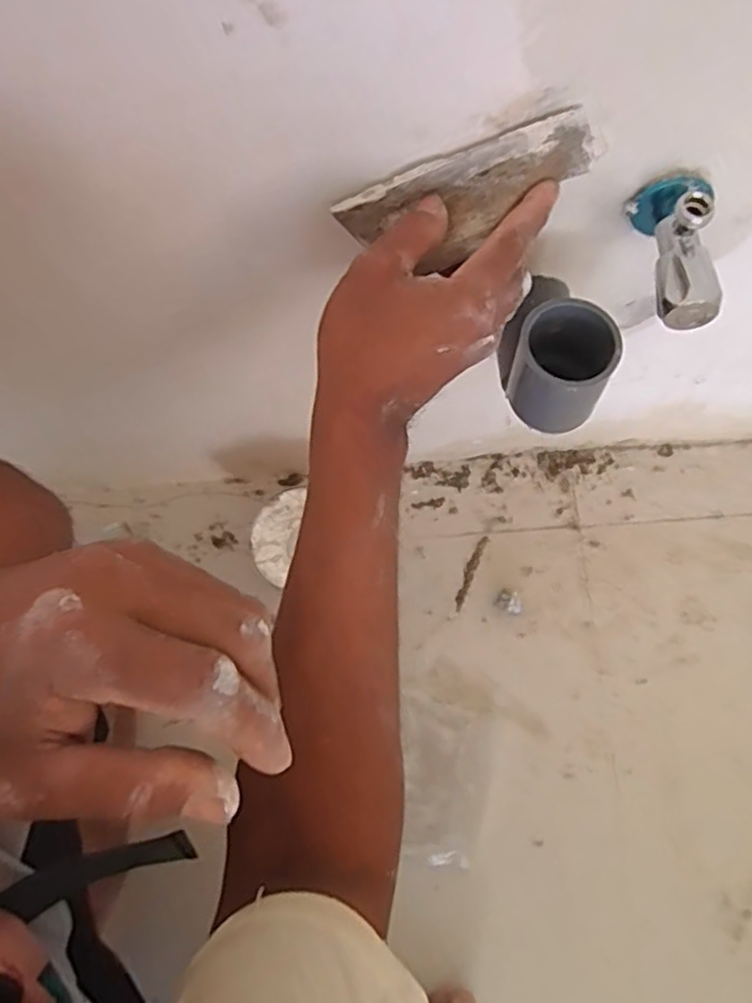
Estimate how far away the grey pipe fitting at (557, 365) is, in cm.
40.1
